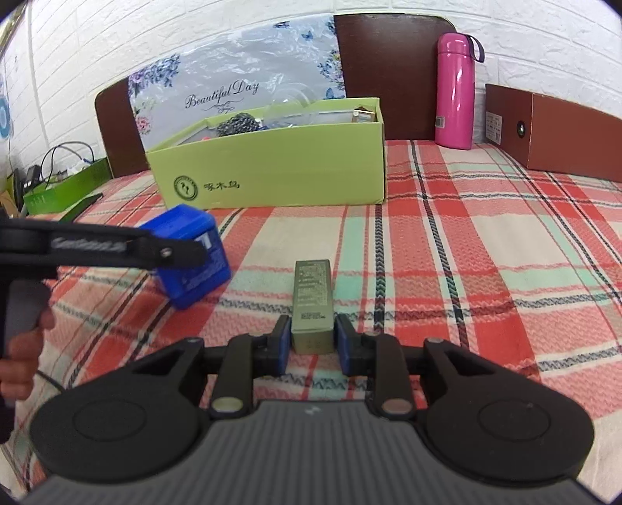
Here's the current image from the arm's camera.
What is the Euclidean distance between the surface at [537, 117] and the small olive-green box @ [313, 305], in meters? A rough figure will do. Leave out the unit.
0.38
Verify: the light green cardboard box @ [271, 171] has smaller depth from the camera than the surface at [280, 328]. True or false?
False.
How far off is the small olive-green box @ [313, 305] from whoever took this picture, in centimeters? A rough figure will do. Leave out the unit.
14
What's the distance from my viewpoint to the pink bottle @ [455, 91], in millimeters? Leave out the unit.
355
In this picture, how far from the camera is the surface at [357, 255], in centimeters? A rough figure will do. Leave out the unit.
23
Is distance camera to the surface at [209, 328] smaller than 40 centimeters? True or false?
True.
